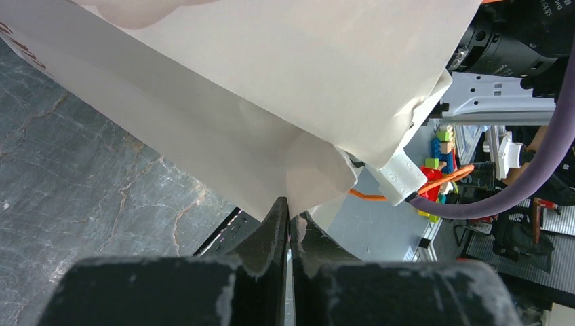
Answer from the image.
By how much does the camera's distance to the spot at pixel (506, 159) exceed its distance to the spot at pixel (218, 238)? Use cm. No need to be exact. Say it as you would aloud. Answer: Eighty-five centimetres.
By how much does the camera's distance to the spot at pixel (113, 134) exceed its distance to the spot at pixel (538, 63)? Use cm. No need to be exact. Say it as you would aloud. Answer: Eight centimetres.
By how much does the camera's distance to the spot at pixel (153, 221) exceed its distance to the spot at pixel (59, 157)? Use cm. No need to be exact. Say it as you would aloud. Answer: Six centimetres.
